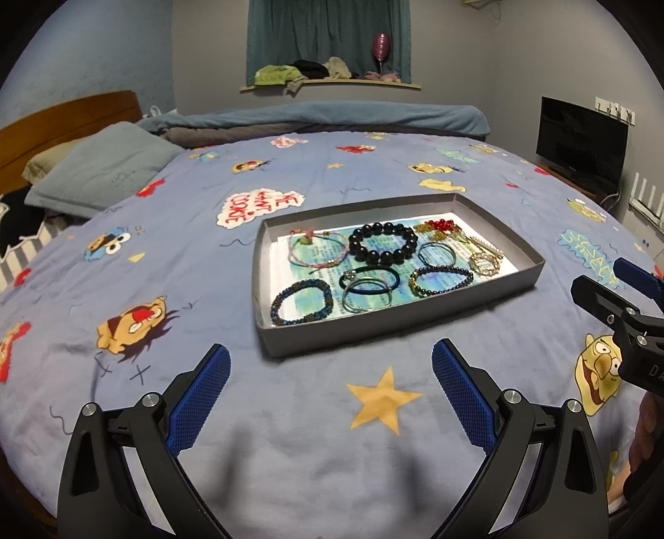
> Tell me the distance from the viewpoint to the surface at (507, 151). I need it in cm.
From the lens, the surface at (507, 151) is about 85 cm away.
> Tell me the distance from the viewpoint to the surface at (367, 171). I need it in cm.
From the lens, the surface at (367, 171) is about 55 cm away.
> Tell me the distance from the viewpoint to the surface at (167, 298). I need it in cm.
From the lens, the surface at (167, 298) is about 25 cm away.
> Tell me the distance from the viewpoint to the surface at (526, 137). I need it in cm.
From the lens, the surface at (526, 137) is about 129 cm away.
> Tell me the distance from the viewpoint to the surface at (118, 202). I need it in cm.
From the lens, the surface at (118, 202) is about 48 cm away.
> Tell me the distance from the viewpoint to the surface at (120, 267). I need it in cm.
From the lens, the surface at (120, 267) is about 29 cm away.
